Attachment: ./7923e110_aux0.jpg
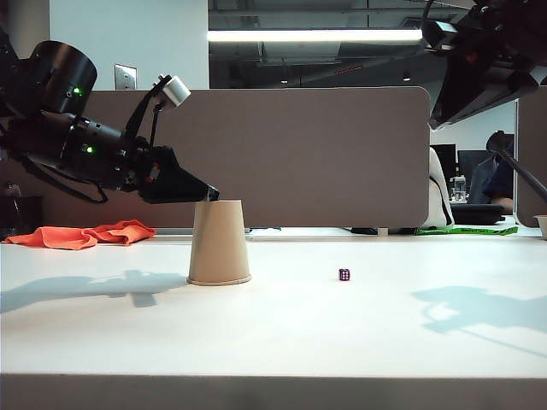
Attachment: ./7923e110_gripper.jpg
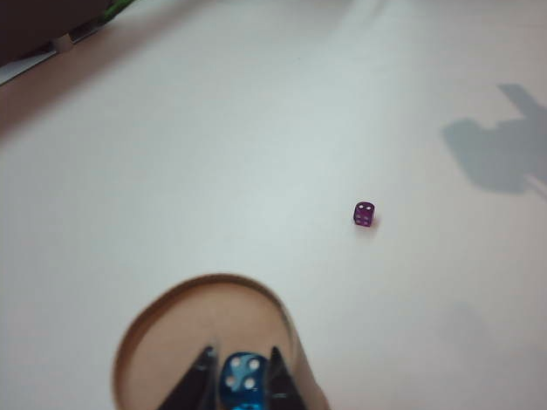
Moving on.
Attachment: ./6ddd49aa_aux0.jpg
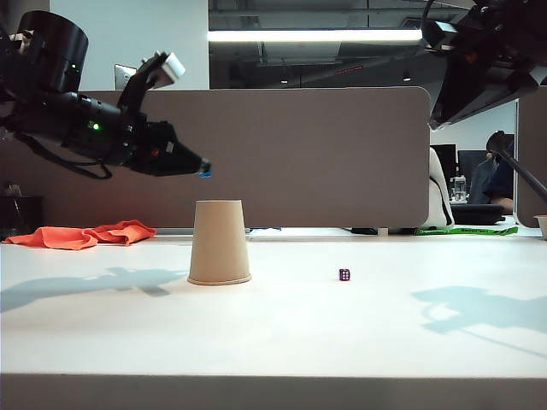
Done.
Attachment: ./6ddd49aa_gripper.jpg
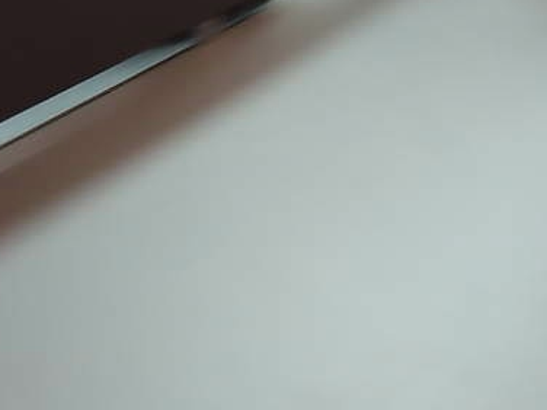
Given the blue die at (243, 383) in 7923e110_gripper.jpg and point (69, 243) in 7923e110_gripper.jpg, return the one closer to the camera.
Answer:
The blue die at (243, 383) in 7923e110_gripper.jpg.
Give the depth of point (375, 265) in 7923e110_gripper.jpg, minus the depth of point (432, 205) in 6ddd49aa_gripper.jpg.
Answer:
-124 mm.
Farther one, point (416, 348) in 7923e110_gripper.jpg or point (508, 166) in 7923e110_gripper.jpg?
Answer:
Point (508, 166) in 7923e110_gripper.jpg.
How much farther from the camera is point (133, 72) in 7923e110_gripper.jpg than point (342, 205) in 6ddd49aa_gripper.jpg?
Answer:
84 mm.
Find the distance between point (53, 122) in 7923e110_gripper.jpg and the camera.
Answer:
401 mm.
